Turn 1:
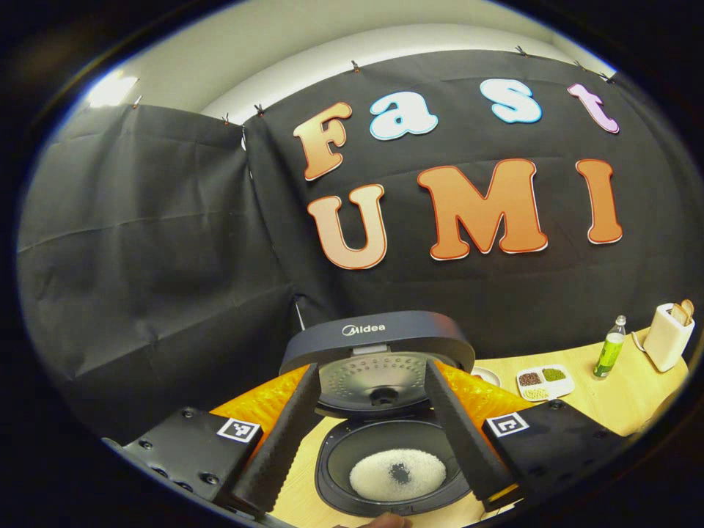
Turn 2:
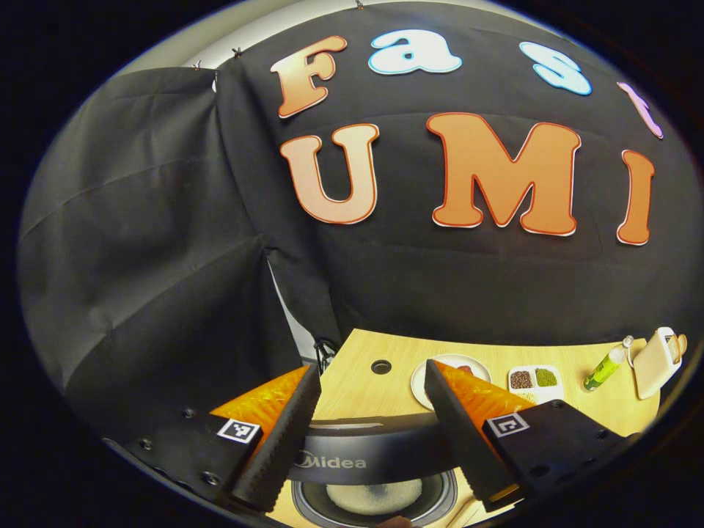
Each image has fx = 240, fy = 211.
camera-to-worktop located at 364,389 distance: 0.52 metres
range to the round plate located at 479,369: 0.48 metres
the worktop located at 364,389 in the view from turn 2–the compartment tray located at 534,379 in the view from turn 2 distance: 0.45 metres
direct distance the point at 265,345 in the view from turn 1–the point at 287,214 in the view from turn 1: 0.65 metres
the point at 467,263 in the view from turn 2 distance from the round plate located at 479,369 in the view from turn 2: 0.32 metres
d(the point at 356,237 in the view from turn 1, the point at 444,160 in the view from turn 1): 0.42 metres
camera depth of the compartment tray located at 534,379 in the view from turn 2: 0.39 metres
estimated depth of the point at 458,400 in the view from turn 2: 0.09 metres
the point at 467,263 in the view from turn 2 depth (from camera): 0.53 metres
